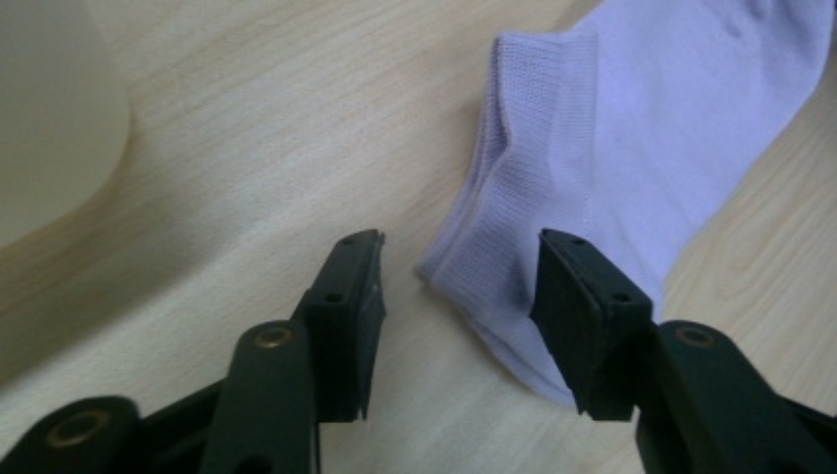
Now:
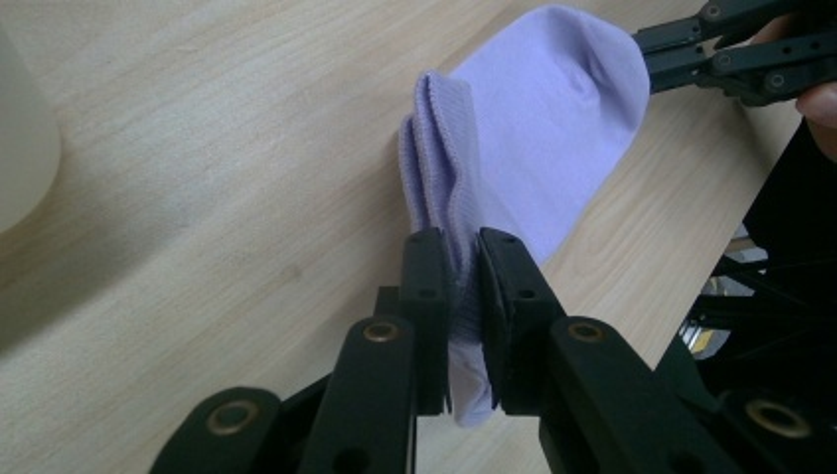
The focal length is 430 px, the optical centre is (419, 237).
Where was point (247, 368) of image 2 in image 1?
hidden
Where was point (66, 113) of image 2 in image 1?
[140, 90]
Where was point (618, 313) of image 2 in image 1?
[774, 350]
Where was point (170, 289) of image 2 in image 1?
[239, 292]
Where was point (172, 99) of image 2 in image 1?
[251, 77]
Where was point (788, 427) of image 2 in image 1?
on the gripper
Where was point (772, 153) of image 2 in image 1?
out of view
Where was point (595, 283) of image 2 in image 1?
[741, 309]
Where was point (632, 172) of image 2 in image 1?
[784, 173]
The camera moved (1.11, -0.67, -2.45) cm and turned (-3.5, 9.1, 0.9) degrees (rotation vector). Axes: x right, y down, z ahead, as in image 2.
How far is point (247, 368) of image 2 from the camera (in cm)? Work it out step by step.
In image 1: hidden, so can't triangulate
Depth: about 12.5 cm
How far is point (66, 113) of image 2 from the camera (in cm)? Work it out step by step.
In image 1: (140, 90)
Lens distortion: small
With the camera's turn undone = (140, 90) rotated by (3.5, -9.1, -0.9) degrees = (19, 44)
Disparity in y = 44 - 113 = -69 px
Pixels from centre = 44 - 237 = -193 px
Depth = (focal length * move down - pixels from centre * move ahead) / disparity = (430 * (-0.67) - (-193) * (-2.45)) / (-69) = (-288.1 - 472.85) / (-69) = -760.95 / (-69) = 11.0 cm
